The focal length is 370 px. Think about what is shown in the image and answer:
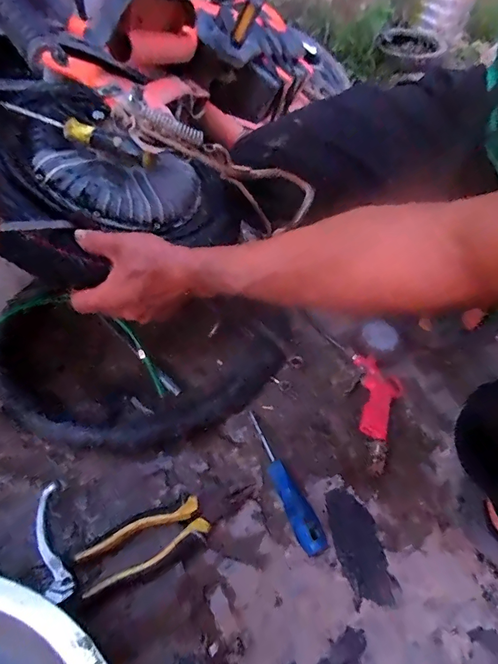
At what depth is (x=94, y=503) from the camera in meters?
0.407

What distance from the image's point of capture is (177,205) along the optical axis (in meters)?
0.483

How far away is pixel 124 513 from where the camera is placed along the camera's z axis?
404mm

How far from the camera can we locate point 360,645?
1.129 ft

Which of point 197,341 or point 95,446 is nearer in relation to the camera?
point 95,446

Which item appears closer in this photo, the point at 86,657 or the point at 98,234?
the point at 86,657

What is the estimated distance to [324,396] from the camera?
51.9cm

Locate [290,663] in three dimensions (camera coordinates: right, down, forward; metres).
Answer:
(0.037, 0.296, 0.333)

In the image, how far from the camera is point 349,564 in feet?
1.267

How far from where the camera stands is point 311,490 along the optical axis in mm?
438

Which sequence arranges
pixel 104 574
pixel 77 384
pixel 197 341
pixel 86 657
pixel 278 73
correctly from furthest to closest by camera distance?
pixel 278 73, pixel 197 341, pixel 77 384, pixel 104 574, pixel 86 657

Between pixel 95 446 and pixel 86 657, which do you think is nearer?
pixel 86 657

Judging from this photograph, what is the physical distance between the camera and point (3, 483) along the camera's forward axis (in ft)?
1.353

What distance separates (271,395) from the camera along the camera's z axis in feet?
1.695

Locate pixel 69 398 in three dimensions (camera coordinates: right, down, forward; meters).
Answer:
(-0.227, 0.085, 0.473)

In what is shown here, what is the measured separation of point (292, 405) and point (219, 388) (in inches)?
4.06

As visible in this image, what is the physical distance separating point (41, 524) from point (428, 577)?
1.321ft

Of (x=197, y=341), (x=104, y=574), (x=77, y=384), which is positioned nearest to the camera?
(x=104, y=574)

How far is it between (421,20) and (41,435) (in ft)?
8.089

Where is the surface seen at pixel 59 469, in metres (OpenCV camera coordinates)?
(-0.216, 0.156, 0.424)

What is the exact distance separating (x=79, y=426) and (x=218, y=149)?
0.367 meters

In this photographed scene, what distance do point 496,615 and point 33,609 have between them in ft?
1.370

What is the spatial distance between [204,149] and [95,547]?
422 millimetres
